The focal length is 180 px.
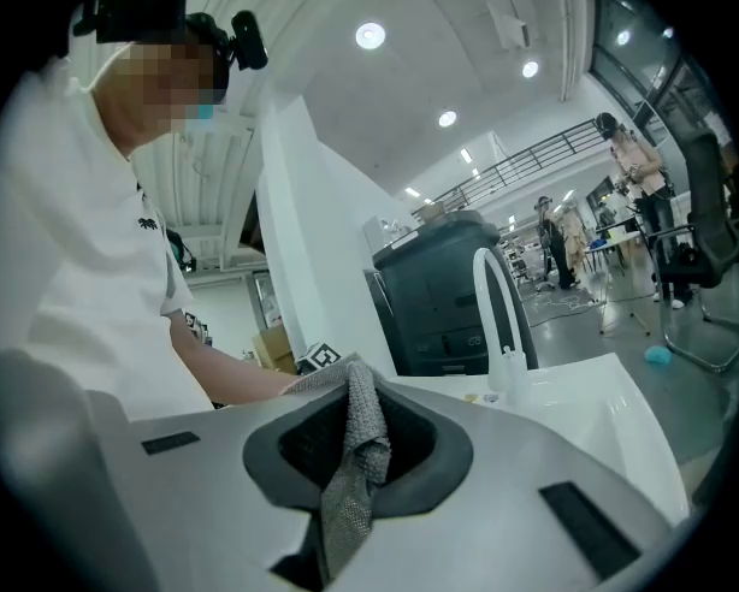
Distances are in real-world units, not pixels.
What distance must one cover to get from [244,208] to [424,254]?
7.134 ft

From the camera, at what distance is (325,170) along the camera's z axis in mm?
763

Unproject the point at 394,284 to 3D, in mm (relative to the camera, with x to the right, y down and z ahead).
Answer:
(116, -54, 849)

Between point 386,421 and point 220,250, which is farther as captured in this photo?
point 220,250

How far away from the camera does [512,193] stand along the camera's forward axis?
3565 millimetres

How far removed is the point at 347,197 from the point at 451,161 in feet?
13.289

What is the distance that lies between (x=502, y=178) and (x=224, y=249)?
631.2 cm

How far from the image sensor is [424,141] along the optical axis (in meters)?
3.522

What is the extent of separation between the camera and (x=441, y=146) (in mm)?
3721

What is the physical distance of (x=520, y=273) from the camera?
3.422 m

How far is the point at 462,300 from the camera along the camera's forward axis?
2.105 feet

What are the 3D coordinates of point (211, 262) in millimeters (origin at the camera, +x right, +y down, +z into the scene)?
(-2816, -589, 2579)

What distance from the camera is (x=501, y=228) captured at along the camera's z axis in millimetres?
3993

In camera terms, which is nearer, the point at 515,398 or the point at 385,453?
the point at 385,453

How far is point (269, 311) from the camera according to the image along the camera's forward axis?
208.8 centimetres

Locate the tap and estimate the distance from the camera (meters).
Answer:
(484, 305), 0.199 meters

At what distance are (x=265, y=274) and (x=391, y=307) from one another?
1.973m

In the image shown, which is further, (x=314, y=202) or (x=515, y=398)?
(x=314, y=202)
